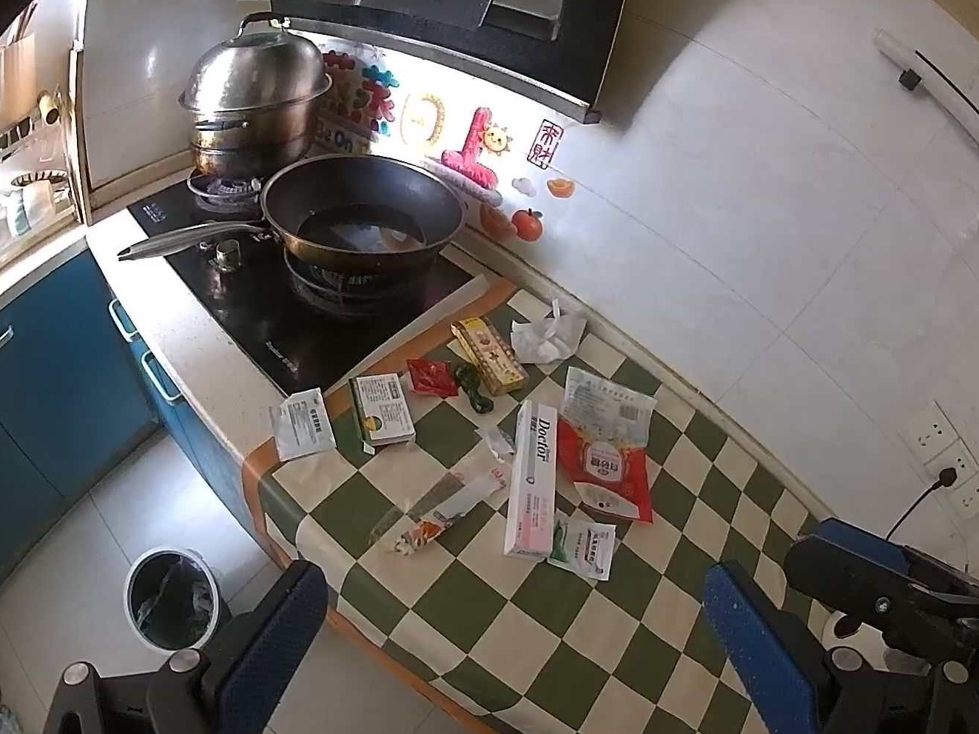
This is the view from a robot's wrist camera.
- What depth would a depth sensor at the camera report for the dark wok? Tell me briefly.
- About 686 millimetres.
- i need the depth for the steel steamer pot
Tell me briefly.
- 535 millimetres, roughly.
